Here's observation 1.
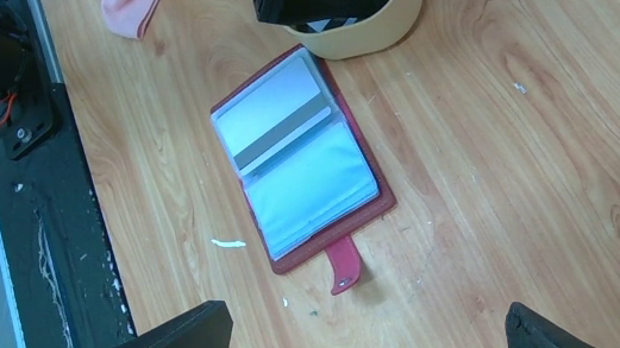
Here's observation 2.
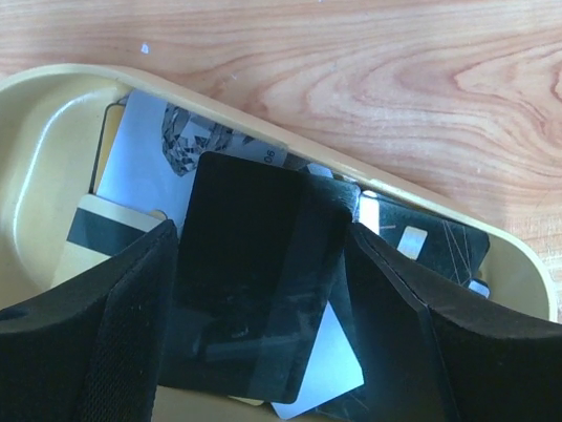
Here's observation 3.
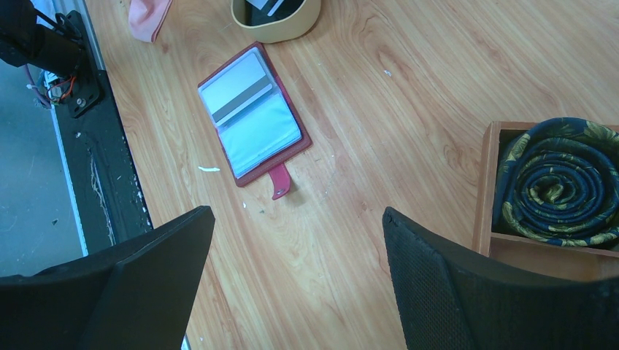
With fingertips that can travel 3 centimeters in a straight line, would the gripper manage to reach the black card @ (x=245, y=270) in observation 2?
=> Yes.
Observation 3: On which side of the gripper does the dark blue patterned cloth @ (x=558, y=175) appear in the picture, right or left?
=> Right.
